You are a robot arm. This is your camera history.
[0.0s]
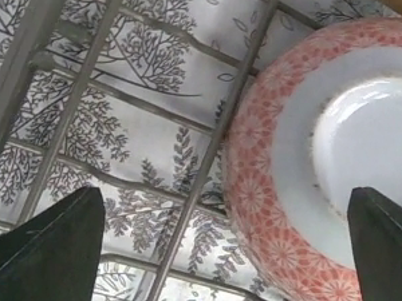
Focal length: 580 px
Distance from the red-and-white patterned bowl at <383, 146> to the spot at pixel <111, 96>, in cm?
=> Roughly 10 cm.
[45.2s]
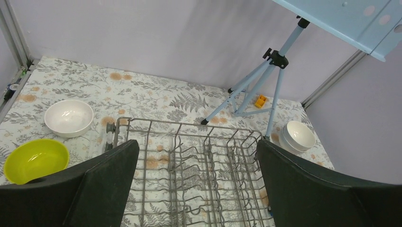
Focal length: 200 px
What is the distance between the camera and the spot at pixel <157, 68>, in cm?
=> Roughly 78 cm.
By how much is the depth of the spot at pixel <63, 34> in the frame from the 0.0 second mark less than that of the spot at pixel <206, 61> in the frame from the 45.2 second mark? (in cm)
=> 57 cm.
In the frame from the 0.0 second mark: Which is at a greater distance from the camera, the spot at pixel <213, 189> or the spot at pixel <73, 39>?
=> The spot at pixel <213, 189>.
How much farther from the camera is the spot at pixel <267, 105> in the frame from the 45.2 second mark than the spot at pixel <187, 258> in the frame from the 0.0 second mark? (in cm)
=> 68 cm.
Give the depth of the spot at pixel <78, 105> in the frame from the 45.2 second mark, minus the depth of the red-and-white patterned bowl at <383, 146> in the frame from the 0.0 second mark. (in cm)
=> 41 cm.
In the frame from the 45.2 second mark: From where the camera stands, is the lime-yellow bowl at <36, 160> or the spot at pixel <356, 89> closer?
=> The lime-yellow bowl at <36, 160>.
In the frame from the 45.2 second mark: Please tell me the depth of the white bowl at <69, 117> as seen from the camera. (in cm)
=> Roughly 56 cm.
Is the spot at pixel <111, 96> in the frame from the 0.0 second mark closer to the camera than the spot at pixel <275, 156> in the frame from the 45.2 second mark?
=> No.
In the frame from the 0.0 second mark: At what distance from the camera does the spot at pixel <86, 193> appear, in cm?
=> Roughly 14 cm.
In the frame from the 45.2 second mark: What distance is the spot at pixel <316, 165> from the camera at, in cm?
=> Roughly 9 cm.
